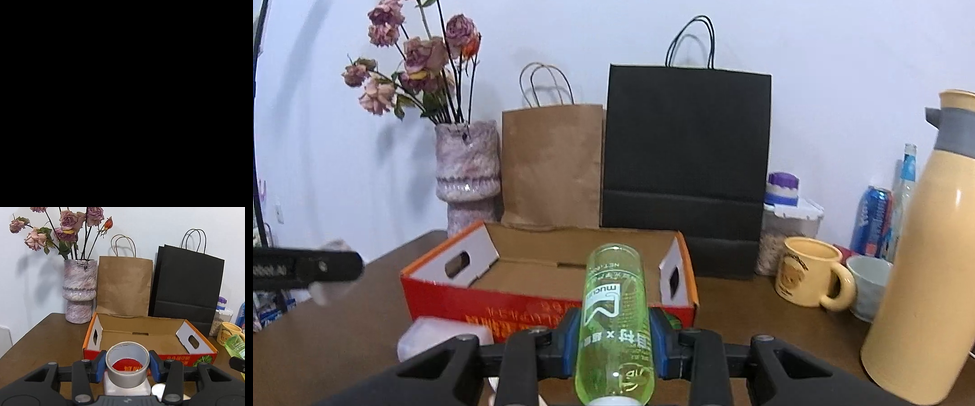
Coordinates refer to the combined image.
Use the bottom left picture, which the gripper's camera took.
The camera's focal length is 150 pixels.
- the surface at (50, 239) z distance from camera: 484 millimeters
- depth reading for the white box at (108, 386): 243 millimeters
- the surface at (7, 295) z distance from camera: 672 millimeters
